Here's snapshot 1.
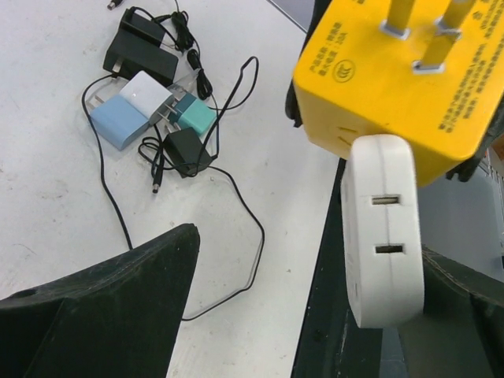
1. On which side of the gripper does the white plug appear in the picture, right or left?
right
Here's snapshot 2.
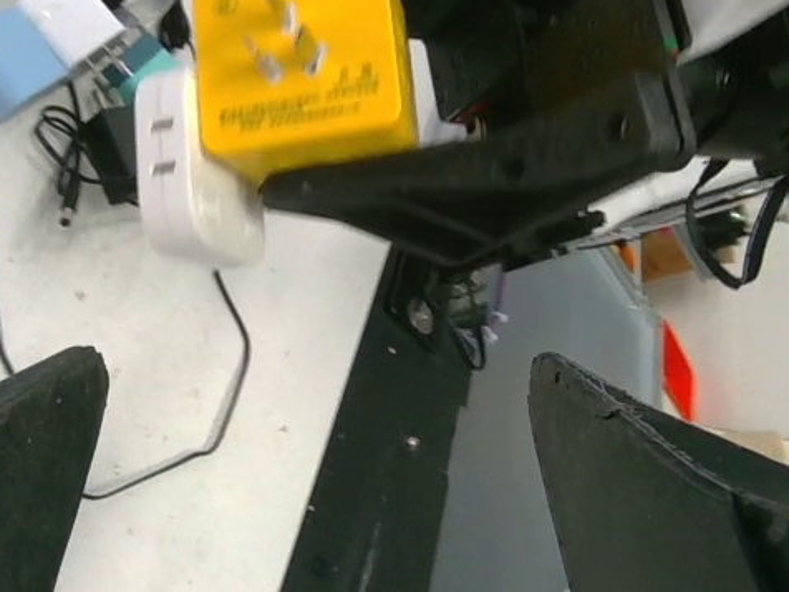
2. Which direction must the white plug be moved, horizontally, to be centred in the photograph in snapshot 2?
right
